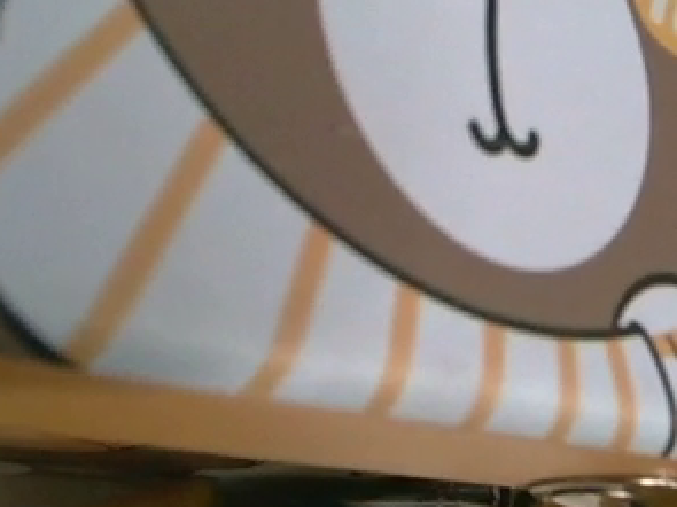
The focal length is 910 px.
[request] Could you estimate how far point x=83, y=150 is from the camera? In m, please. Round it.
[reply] 0.04 m.
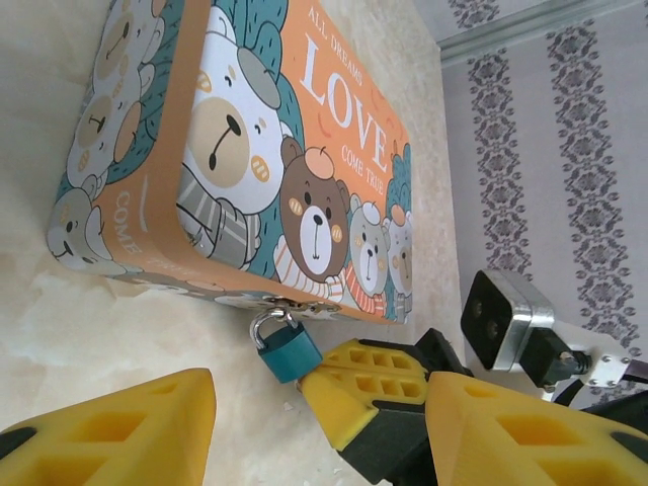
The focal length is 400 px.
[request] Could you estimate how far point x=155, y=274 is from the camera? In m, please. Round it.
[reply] 0.13 m.
